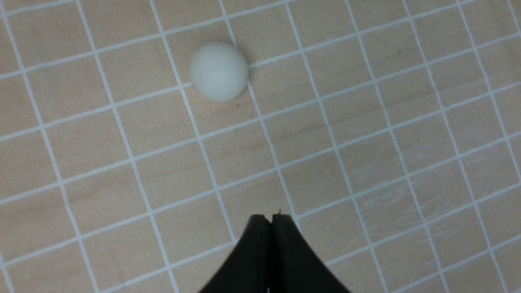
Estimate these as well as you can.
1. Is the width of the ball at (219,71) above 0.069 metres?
No
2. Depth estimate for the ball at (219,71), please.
Approximately 23.6 centimetres.
